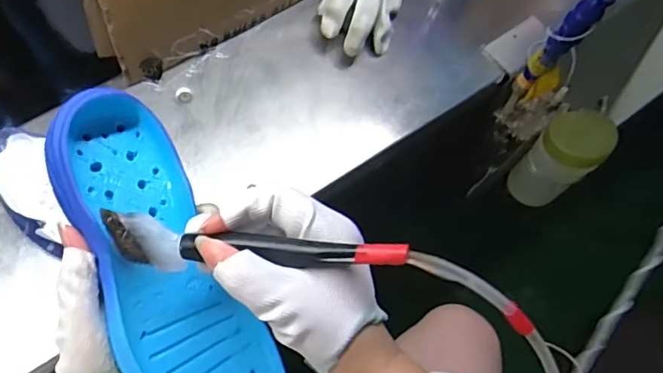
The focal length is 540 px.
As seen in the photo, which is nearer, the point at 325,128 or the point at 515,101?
the point at 325,128

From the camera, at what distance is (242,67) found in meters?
0.613

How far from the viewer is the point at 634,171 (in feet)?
3.801

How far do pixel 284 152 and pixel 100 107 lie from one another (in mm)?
277

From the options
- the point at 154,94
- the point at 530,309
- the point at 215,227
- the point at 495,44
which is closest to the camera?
the point at 215,227

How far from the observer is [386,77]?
25.23 inches

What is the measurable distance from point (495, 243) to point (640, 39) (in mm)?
704

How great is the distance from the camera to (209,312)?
1.099 ft

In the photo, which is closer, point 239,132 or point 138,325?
point 138,325

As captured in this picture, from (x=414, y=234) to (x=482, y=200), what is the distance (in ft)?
2.617

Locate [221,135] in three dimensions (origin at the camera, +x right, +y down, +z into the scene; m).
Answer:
(-0.119, -0.054, 0.570)

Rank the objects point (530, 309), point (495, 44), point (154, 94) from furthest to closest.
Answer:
point (530, 309), point (495, 44), point (154, 94)

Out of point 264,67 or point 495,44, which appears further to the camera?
point 495,44

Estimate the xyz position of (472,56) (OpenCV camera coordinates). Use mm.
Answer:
(156, -146, 674)

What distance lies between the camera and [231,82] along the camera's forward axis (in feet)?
1.975

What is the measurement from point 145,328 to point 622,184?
3.638 feet

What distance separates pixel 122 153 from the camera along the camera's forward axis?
0.328m

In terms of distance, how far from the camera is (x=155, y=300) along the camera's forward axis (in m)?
0.316

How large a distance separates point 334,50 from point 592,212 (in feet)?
2.753

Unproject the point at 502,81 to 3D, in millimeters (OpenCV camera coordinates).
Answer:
(188, -116, 669)

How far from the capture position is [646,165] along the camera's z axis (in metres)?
1.131

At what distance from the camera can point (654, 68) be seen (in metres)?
0.907

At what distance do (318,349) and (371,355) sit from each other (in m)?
0.030
